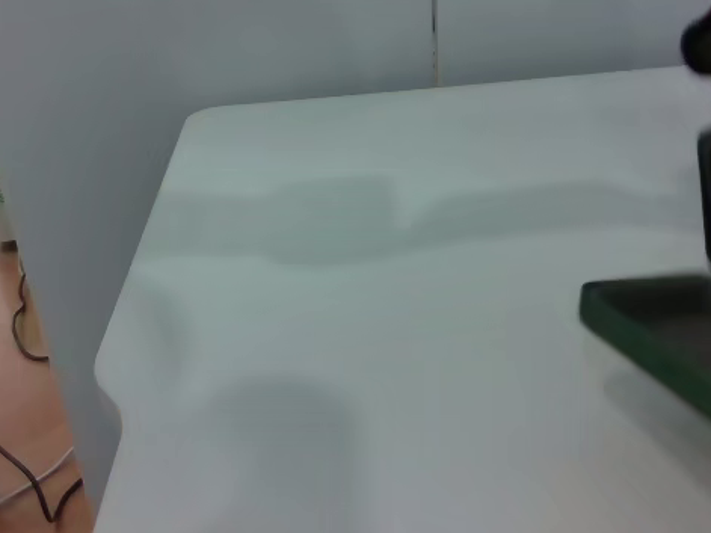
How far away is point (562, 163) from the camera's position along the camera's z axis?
62.0 cm

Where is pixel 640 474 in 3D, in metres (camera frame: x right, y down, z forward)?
(0.112, 0.082, 0.369)

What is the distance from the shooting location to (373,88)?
76.9 cm

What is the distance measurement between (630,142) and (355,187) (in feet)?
0.655

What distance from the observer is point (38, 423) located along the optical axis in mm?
1579

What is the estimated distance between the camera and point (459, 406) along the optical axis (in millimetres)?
406

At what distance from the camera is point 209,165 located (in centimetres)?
63.5

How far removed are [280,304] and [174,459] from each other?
12.1cm

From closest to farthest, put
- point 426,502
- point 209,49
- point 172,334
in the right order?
point 426,502 → point 172,334 → point 209,49

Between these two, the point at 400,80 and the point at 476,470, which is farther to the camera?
the point at 400,80

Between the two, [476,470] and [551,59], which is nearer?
[476,470]

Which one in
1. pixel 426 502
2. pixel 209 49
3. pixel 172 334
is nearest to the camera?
pixel 426 502

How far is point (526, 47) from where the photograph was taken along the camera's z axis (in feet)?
2.534

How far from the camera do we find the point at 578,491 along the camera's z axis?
0.362m

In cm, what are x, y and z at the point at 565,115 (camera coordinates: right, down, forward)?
(15.7, -11.4, 69.2)

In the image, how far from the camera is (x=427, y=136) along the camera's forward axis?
2.182 feet

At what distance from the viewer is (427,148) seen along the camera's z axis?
2.120ft

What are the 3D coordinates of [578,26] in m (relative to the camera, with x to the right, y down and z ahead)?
(0.186, -0.201, 0.769)

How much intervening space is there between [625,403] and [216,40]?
1.540 feet

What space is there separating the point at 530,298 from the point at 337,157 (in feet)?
0.694

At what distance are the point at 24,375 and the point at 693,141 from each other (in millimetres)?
1385

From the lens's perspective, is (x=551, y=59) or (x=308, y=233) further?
(x=551, y=59)

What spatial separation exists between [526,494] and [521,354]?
0.091 meters
